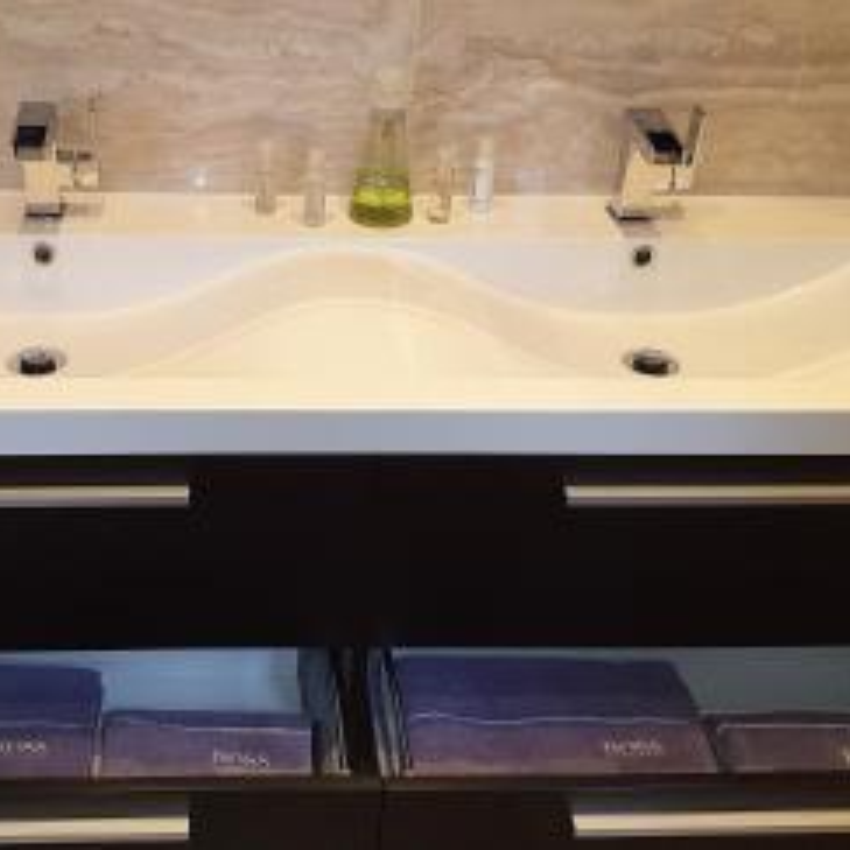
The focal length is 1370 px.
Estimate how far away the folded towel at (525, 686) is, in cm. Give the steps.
Edges: (394, 686), (687, 686)
Real span: about 28.9 cm
Span in the image = 687 - 394 = 293 px
Depth = focal length * real span / span in the image = 1370 * 28.9 / 293 = 135.1 cm
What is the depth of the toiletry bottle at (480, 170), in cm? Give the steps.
Edges: (485, 135), (480, 214)
Real span: about 8.1 cm
Span in the image = sqrt((485 - 480)^2 + (214 - 135)^2) = 79 px
Depth = focal length * real span / span in the image = 1370 * 8.1 / 79 = 140.5 cm
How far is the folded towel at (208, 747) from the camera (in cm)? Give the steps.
Edges: (101, 743), (314, 743)
Real span: about 19.9 cm
Span in the image = 314 - 101 = 213 px
Depth = focal length * real span / span in the image = 1370 * 19.9 / 213 = 128.0 cm
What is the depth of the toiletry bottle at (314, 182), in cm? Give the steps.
Edges: (314, 146), (314, 227)
Real span: about 8.1 cm
Span in the image = 227 - 146 = 81 px
Depth = focal length * real span / span in the image = 1370 * 8.1 / 81 = 137.0 cm
